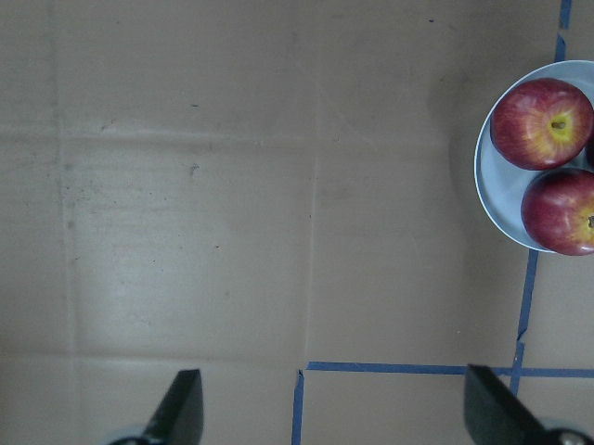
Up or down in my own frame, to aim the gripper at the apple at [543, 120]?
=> Move up.
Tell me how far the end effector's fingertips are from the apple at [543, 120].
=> Around 30.9 centimeters, I'd say.
